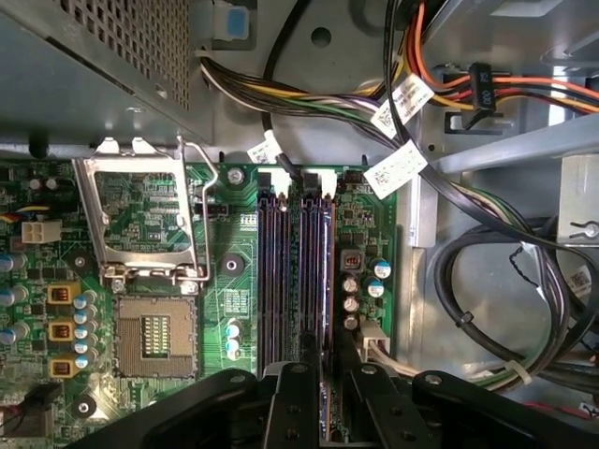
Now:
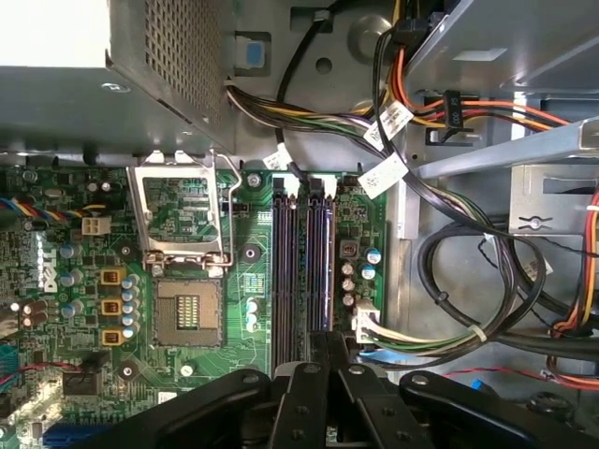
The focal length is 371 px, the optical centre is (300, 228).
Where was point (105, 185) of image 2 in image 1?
[50, 182]
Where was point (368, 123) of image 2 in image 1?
[375, 106]
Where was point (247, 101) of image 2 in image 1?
[226, 78]
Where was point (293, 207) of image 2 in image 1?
[283, 209]
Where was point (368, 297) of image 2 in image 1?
[374, 318]
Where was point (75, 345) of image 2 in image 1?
[19, 376]
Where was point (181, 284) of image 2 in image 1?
[147, 303]
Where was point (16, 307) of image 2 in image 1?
out of view
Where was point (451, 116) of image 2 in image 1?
[481, 95]
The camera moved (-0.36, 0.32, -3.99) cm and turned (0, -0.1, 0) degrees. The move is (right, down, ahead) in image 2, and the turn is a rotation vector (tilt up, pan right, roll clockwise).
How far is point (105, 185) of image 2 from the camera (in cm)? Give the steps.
Match in image 1: (50, 182)
Lens distortion: small
With the camera's turn undone = (50, 182) rotated by (0, 0.1, 0) degrees = (51, 182)
Shift in x = 51 - 105 = -54 px
Pixels from centre = 51 - 300 = -249 px
Depth = (focal length · move right - pixels from centre · move ahead) / shift = (371 · (-0.36) - (-249) · (-3.99)) / (-54) = (-133.56 - 993.51) / (-54) = -1127.07 / (-54) = 20.9 cm
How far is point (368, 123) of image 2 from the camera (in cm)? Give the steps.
Match in image 1: (375, 106)
Lens distortion: small
With the camera's turn undone = (375, 106) rotated by (0, 0.1, 0) degrees = (376, 106)
Shift in y = 106 - 123 = -17 px
Pixels from centre = 106 - 228 = -122 px
Depth = (focal length · move down - pixels from centre · move ahead) / shift = (371 · 0.32 - (-122) · (-3.99)) / (-17) = (118.72 - 486.78) / (-17) = -368.06 / (-17) = 21.7 cm
